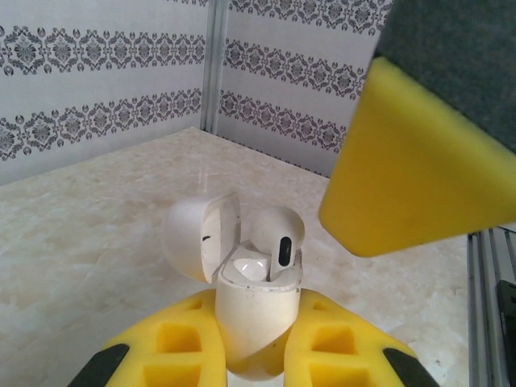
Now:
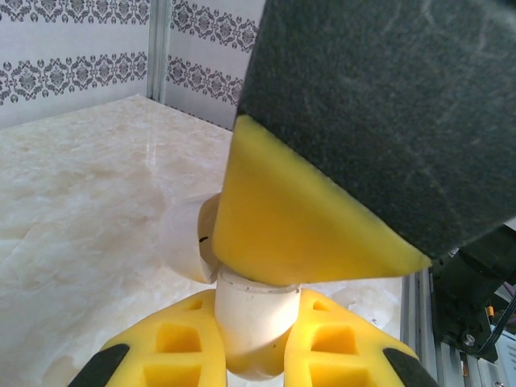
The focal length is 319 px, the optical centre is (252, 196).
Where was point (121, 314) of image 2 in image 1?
hidden
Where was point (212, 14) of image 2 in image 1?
[262, 51]
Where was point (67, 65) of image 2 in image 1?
[133, 104]
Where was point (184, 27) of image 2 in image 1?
[236, 63]
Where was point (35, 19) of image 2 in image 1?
[109, 67]
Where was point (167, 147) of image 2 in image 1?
[220, 176]
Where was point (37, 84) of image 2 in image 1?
[108, 122]
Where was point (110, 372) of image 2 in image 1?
on the gripper
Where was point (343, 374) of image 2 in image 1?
moved
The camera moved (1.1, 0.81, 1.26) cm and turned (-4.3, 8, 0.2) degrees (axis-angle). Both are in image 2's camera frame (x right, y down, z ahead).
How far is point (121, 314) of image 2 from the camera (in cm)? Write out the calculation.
In image 1: hidden, so can't triangulate
Estimated depth: about 31.9 cm
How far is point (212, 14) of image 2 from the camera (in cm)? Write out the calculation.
In image 1: (262, 51)
Lens distortion: small
Corrected for the turn = (262, 51) rotated by (4.3, -8, -0.2) degrees = (216, 20)
Shift in y = 20 - 14 = 6 px, too small to triangulate
Estimated depth: about 74.5 cm
